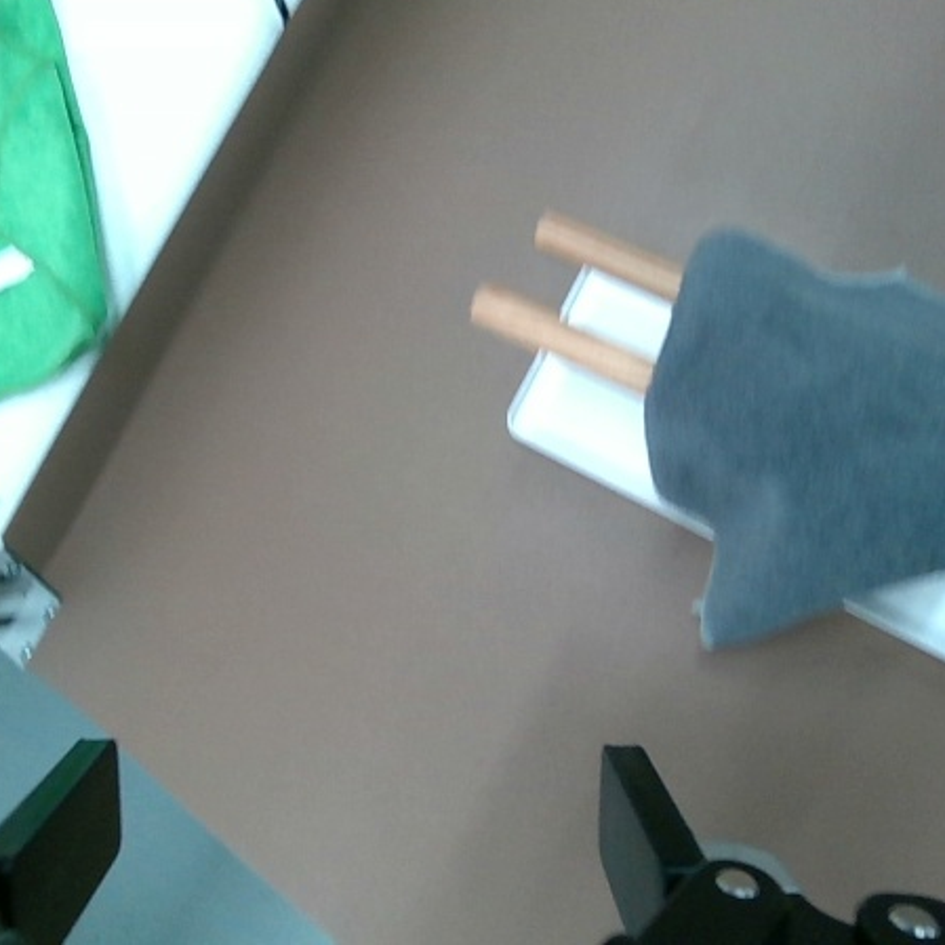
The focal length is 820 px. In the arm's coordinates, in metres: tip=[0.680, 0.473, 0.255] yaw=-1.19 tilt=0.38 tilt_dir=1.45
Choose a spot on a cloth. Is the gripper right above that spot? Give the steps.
Cloth: at (859, 430)
Spot straight below the gripper: (567, 614)
Offset right in the picture ≈ 0.116 m
Offset up in the picture ≈ 0.073 m
Picture right, in the arm's axes = (cos(yaw), sin(yaw)) = (cos(-1.19), sin(-1.19)) = (0.372, -0.928)
Picture up, in the arm's axes = (-sin(yaw), cos(yaw)) = (0.928, 0.372)
Move = offset right × picture right + offset up × picture up = 0.116 × (0.372, -0.928) + 0.073 × (0.928, 0.372) = (0.111, -0.080) m
New position = tip + move = (0.680, 0.473) + (0.111, -0.080) = (0.791, 0.393) m
Distance to move = √(0.111² + (-0.080)²) = 0.137 m
Lined up (within 0.02 m)? 0.137 ≥ 0.02, so no
